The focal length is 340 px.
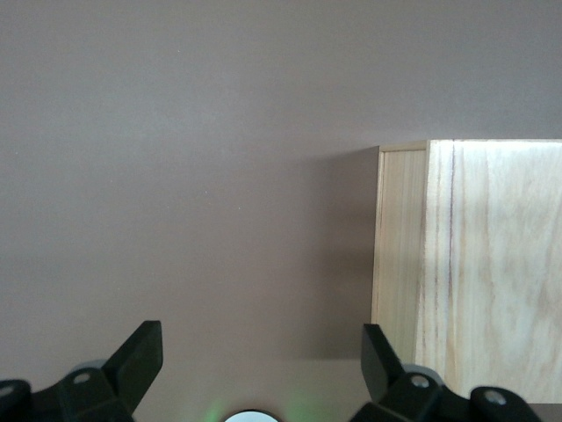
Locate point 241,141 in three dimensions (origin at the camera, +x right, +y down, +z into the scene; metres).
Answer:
(-0.074, -0.130, 0.602)

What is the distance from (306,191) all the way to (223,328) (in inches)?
12.12

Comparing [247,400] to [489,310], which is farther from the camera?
[247,400]

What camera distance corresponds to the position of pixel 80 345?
65.7 centimetres

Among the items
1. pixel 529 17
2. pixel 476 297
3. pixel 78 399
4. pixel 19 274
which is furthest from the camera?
pixel 19 274

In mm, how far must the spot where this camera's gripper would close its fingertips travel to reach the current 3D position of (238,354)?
548

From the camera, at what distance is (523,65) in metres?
0.587

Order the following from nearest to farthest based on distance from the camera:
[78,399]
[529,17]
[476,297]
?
[78,399], [476,297], [529,17]

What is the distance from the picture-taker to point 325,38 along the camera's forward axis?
1.891 feet

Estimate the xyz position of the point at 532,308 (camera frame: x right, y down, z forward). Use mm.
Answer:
(317, 119, 429)

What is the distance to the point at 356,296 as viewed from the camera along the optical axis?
2.122 feet

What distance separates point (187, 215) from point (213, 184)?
0.076 meters

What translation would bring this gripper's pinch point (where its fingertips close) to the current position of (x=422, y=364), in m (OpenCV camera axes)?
(0.192, 0.133, 0.276)

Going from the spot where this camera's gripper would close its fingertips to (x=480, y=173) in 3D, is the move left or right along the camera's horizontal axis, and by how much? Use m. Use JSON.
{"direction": "right", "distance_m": 0.244}

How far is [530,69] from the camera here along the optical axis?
58.8 cm

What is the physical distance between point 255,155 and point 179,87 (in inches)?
6.84

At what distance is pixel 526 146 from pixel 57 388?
0.480 meters

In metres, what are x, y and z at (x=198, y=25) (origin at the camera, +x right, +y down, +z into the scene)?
(-0.145, -0.320, 0.571)

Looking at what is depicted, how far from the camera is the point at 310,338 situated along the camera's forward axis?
659 mm

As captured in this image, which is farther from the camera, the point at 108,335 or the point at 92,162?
the point at 108,335

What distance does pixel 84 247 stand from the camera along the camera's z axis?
0.628 metres

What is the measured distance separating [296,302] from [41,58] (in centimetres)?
62.1

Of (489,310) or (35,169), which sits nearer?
(489,310)

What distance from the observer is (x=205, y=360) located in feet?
2.181

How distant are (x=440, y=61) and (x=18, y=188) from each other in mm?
781

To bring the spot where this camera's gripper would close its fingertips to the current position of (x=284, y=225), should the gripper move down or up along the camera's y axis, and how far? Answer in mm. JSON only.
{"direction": "up", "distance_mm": 43}

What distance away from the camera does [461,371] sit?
44.2 centimetres
